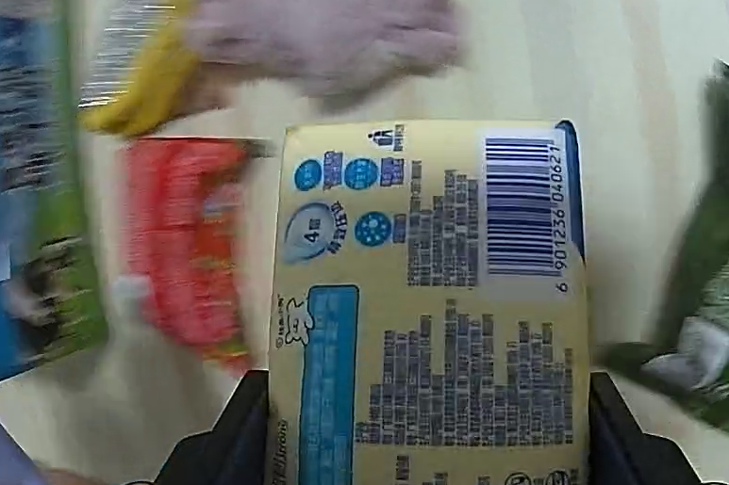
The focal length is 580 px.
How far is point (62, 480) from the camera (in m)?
0.369
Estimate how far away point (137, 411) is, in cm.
31.0
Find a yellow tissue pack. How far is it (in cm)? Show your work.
Location: (430, 347)
Edge pixels: (270, 351), (589, 355)
Size in the image = √((589 − 270)² + (355 − 351)²) = 319 px
True size ≈ 6.0 cm
Distance = focal length × true size ÷ size in the image = 580 × 6.0 ÷ 319 = 10.9 cm
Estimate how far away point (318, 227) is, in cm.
11.3
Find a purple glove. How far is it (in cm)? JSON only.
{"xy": [317, 8], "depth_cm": 19.2}
